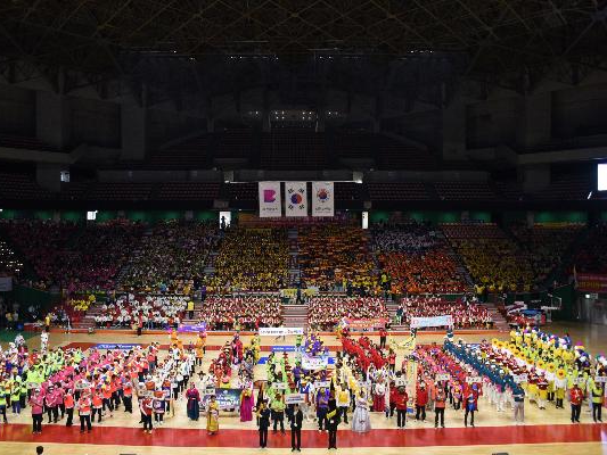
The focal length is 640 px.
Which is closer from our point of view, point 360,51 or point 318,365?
point 318,365

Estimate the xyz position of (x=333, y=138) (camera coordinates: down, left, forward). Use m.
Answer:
(-8.70, -2.88, 62.68)

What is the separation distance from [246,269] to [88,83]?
70.7 feet

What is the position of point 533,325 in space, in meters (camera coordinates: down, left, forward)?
(6.39, -14.92, 41.98)

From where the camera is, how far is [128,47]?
47.8 meters

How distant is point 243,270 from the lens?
48586 millimetres

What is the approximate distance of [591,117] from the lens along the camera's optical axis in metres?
53.3

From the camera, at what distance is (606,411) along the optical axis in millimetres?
23769

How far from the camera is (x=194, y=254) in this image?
5142cm

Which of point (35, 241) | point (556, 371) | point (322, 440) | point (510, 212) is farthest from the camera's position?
point (510, 212)

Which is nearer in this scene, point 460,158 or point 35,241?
point 35,241

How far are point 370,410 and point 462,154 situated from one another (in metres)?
42.3

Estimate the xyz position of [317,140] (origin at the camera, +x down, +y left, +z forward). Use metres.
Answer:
(-8.39, -1.31, 61.94)

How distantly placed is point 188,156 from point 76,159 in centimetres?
1052

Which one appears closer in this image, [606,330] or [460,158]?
[606,330]

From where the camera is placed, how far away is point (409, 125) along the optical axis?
64.8 metres

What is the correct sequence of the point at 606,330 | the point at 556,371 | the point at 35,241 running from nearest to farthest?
the point at 556,371, the point at 606,330, the point at 35,241

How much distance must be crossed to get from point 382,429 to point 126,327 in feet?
80.4

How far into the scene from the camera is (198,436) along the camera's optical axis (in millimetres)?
20930

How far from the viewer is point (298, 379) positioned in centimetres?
2300

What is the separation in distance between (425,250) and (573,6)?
2130 centimetres

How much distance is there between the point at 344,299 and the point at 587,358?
1994 cm

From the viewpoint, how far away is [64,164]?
55035mm
